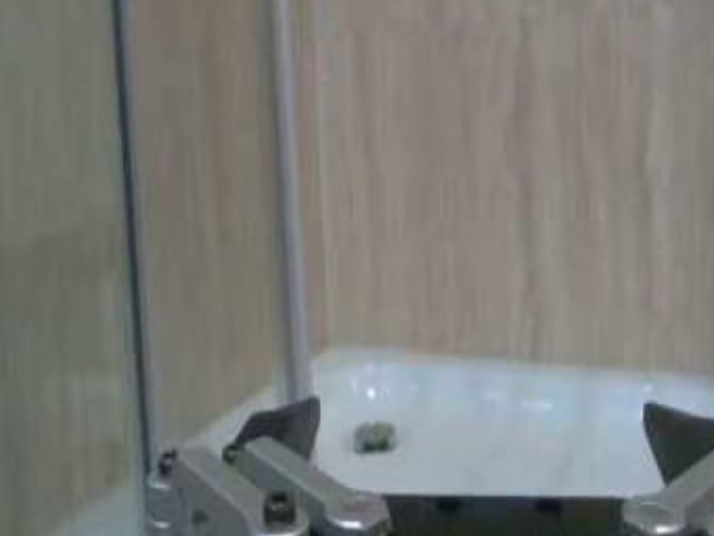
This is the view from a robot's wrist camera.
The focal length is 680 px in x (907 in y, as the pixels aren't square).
**Question:** Distance of the point at (55, 300) from the lens? A rough figure will do.
**Answer:** 51 cm.

**Question:** distance camera the point at (246, 325)
A rough figure will do.
**Answer:** 110 cm.

**Question:** Camera distance of the point at (635, 42)? A rough figure will do.
**Answer:** 101 cm.

**Question:** Where along the depth axis is the point at (503, 166), counting from the camera? A rough figure will do.
**Answer:** 113 cm.

**Question:** Any idea how far the point at (635, 42) is from the point at (55, 300)? A rough figure will do.
**Answer:** 86 cm.

**Question:** Tell me the distance between the camera and the point at (511, 227). A rough figure will do.
**Answer:** 114 cm.

**Question:** I'd like to know the distance between the point at (503, 166) and the point at (511, 227). A rough figure will do.
**Answer:** 8 cm.

